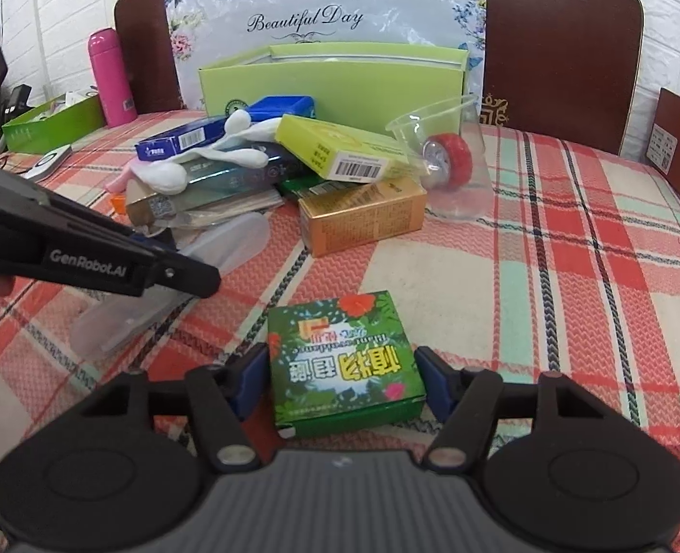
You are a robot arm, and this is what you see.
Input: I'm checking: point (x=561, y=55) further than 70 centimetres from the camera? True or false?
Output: False.
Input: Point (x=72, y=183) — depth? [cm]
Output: 34.9
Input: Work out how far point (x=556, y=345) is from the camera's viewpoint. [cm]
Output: 16.7
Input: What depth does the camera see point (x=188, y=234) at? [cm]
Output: 25.0
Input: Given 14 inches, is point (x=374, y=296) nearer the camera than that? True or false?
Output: True.
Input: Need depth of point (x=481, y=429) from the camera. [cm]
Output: 6.6
